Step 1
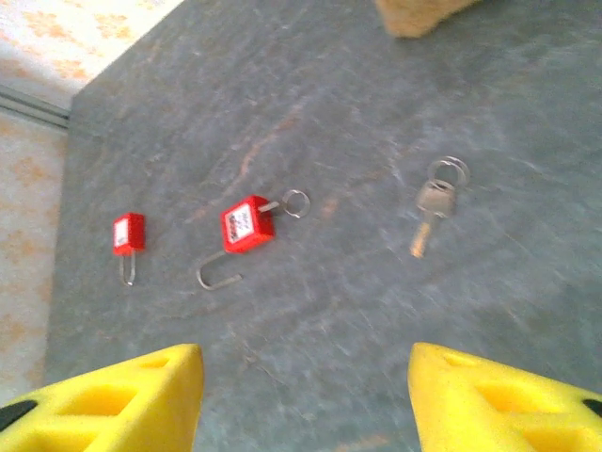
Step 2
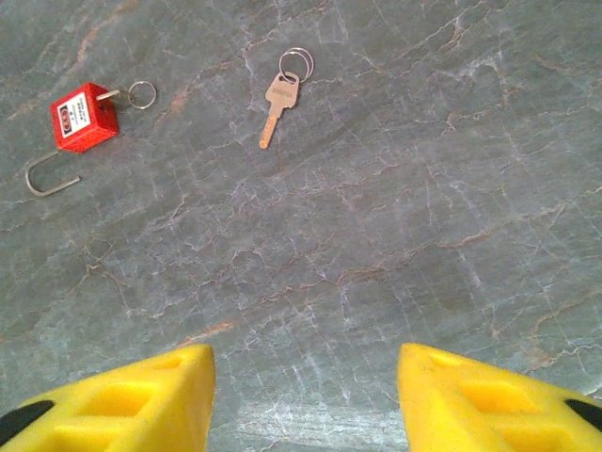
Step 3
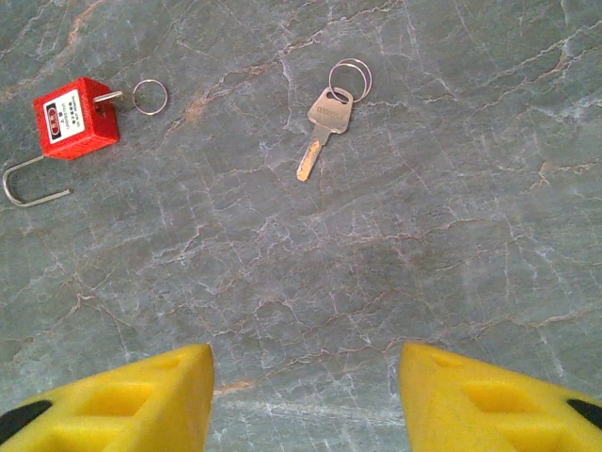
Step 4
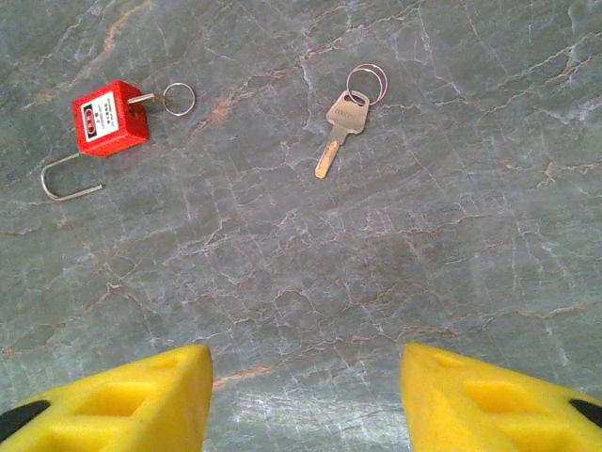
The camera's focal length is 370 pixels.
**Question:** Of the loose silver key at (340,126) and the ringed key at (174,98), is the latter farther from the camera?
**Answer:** Yes

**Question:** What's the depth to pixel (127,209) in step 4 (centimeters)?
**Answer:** 26.4 centimetres

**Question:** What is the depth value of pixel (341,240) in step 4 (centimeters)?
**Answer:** 21.4 centimetres

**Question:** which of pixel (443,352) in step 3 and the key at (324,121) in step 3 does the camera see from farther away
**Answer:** The key at (324,121) in step 3

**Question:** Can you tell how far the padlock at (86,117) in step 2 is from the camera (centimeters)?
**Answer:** 27.6 centimetres

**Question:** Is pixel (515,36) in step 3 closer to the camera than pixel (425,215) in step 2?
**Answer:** Yes

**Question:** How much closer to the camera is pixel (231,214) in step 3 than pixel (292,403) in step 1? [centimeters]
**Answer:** 7.0 centimetres

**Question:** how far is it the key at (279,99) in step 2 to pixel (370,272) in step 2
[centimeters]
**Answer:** 12.8 centimetres

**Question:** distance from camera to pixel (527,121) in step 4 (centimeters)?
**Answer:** 18.4 centimetres

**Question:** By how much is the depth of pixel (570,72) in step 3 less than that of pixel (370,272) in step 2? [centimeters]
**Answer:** 5.6 centimetres

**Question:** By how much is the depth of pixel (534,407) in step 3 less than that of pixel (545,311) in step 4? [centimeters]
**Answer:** 11.9 centimetres

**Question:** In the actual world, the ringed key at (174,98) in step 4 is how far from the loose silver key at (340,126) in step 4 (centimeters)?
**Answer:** 12.1 centimetres

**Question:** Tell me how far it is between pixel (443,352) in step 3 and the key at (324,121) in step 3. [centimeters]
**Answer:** 14.4 centimetres

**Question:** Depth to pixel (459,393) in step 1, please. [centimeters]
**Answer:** 6.6 centimetres

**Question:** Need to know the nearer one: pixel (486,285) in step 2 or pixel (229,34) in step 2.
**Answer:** Pixel (486,285) in step 2

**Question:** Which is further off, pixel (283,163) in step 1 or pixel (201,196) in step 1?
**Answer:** Pixel (201,196) in step 1

